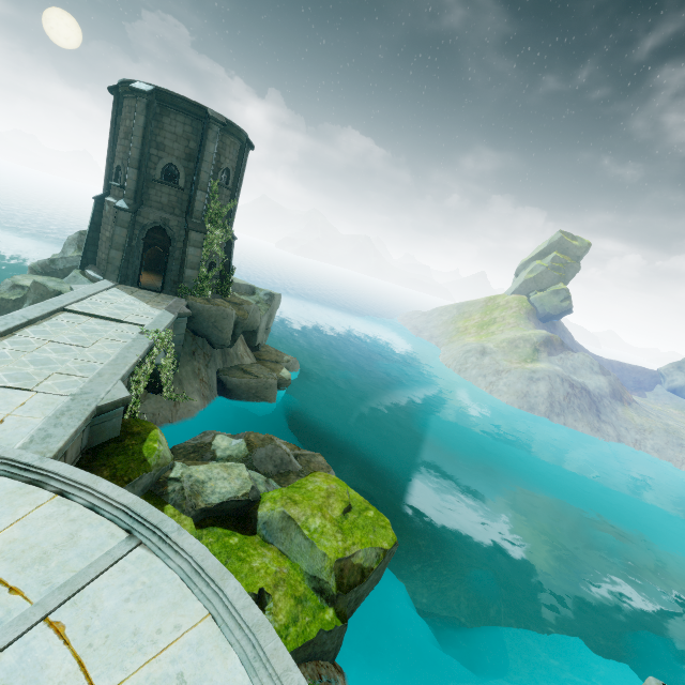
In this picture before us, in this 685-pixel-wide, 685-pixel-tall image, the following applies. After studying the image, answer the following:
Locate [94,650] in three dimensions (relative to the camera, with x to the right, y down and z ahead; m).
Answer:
(-2.77, 3.44, 3.83)

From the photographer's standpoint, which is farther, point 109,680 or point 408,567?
point 408,567

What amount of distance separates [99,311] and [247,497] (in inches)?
380

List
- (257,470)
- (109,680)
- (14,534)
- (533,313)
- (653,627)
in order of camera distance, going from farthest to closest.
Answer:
(533,313)
(653,627)
(257,470)
(14,534)
(109,680)

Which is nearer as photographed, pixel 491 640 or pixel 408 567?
pixel 491 640

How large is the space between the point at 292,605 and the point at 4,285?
2081 cm

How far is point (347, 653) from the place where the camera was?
1011 cm

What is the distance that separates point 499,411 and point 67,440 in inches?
1487

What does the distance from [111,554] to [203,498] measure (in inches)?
170

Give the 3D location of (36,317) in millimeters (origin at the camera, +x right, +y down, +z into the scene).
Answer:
(-10009, -824, 11219)

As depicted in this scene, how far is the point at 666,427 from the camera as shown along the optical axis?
37.7 meters

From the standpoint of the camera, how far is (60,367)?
9141 mm

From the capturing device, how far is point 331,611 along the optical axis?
8.05 m

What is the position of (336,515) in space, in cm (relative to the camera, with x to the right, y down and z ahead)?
(-17, 490, 971)

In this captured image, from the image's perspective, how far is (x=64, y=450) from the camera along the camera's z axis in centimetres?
644

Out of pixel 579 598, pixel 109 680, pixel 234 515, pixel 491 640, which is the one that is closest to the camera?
pixel 109 680

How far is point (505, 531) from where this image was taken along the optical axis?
27359 millimetres

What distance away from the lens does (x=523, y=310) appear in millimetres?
59312

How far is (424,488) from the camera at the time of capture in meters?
30.8

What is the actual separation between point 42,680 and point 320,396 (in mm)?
36283

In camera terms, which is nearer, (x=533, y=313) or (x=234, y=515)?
(x=234, y=515)

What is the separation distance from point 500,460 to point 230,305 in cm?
2817

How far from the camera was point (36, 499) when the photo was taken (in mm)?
5328
